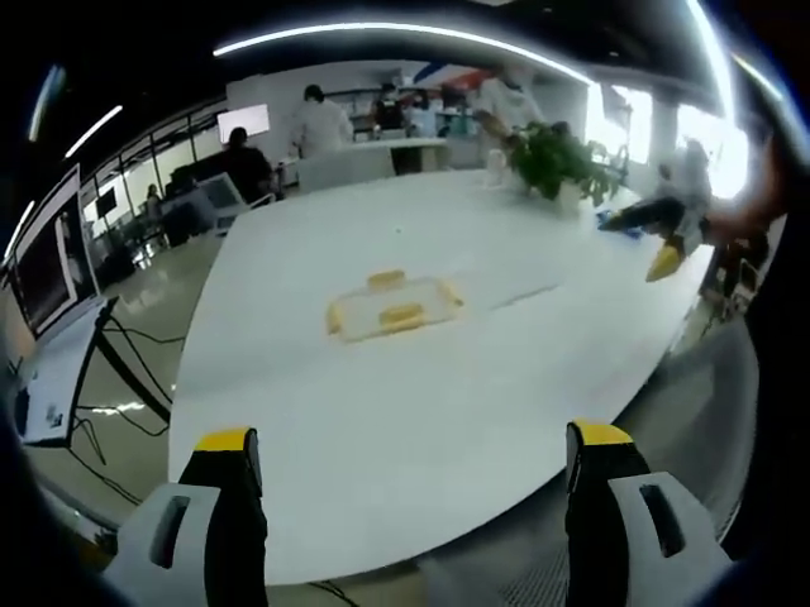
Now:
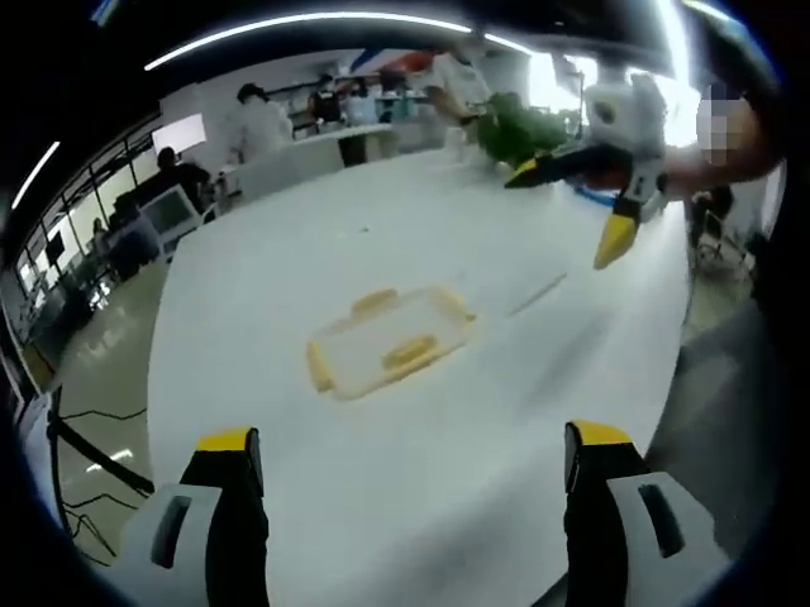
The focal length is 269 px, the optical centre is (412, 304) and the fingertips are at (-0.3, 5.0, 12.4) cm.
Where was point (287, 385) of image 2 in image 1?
[305, 328]
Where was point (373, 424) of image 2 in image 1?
[362, 359]
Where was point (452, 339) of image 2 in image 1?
[439, 314]
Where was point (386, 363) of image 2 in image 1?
[382, 318]
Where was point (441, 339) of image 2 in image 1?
[427, 309]
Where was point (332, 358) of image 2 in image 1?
[344, 313]
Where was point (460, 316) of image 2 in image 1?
[449, 299]
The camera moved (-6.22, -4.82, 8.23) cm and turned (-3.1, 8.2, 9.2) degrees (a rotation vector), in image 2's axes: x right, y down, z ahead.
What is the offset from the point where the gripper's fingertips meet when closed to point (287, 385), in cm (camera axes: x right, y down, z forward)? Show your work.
Same point in image 1: (305, 328)
Lens distortion: too large to triangulate
Depth ≈ 27.4 cm
Right of the camera ≈ -14.3 cm
Down from the camera ≈ 9.2 cm
From the fingertips = (right, down, depth) − fingertips = (-14.3, 9.2, 27.4) − (-0.3, 5.0, 12.4) = (-14.0, 4.2, 15.0) cm
Between the fingers? no
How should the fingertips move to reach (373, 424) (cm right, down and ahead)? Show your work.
Same point in image 1: (362, 359)
Lens distortion: too large to triangulate
Depth ≈ 24.0 cm
Right of the camera ≈ -3.8 cm
Down from the camera ≈ 11.6 cm
From the fingertips = (right, down, depth) − fingertips = (-3.8, 11.6, 24.0) − (-0.3, 5.0, 12.4) = (-3.5, 6.6, 11.6) cm
Between the fingers? no
